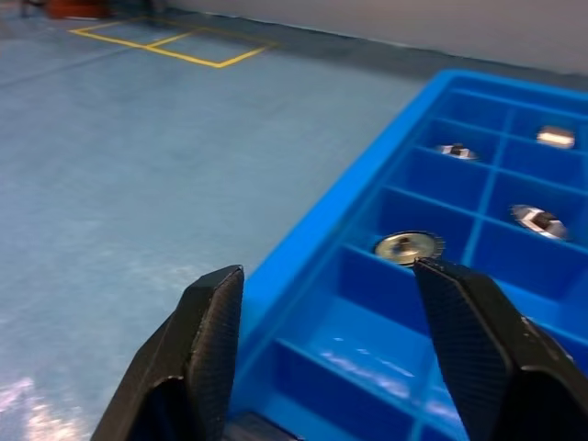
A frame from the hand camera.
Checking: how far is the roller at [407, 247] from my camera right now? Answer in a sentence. The roller at [407, 247] sits 16.6 cm from the camera.
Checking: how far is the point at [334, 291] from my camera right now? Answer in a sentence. The point at [334, 291] sits 16.9 cm from the camera.
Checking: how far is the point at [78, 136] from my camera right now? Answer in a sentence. The point at [78, 136] sits 30.7 cm from the camera.
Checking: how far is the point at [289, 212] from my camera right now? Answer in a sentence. The point at [289, 212] sits 23.5 cm from the camera.
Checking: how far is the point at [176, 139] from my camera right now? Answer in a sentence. The point at [176, 139] sits 30.8 cm from the camera.
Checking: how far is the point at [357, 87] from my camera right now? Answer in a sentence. The point at [357, 87] sits 42.0 cm from the camera.
